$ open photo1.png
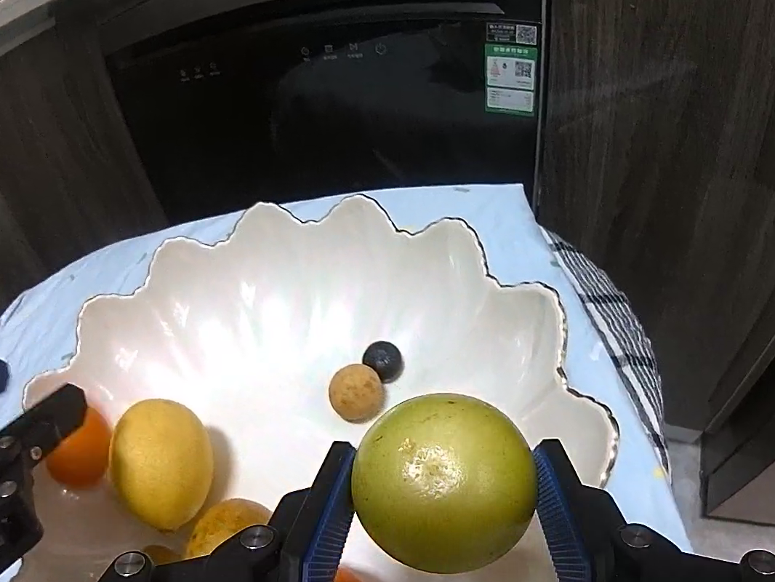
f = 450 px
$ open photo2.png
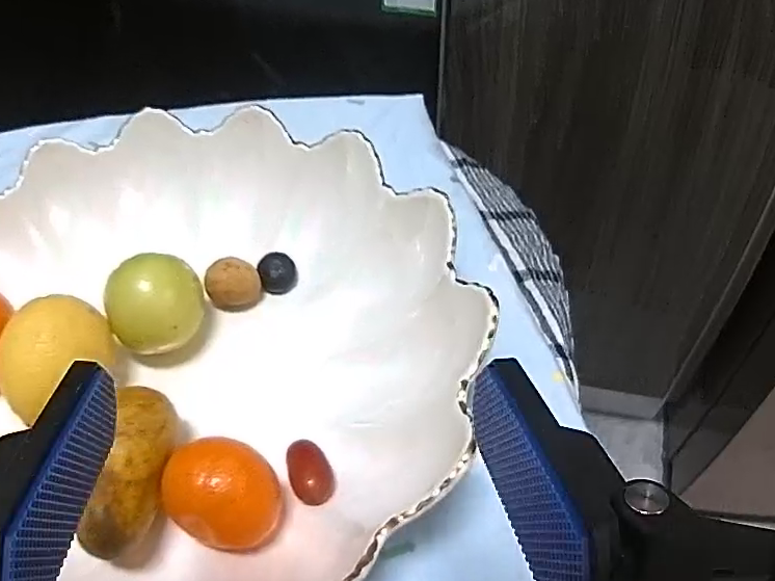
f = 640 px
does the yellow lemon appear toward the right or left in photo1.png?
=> Left.
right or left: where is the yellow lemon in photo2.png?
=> Left.
